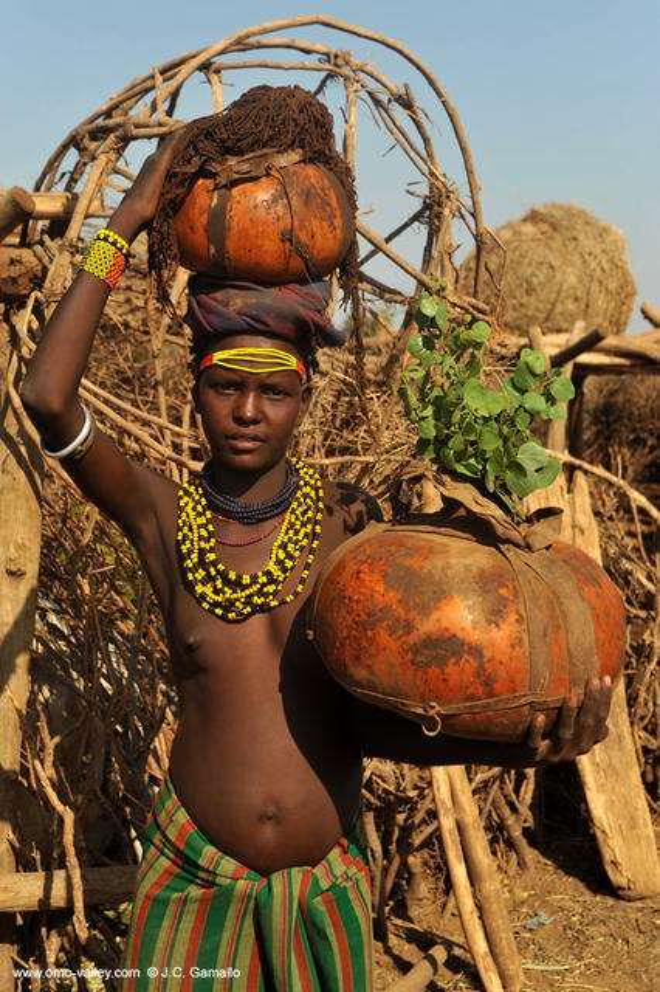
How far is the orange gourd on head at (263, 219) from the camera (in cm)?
213.7
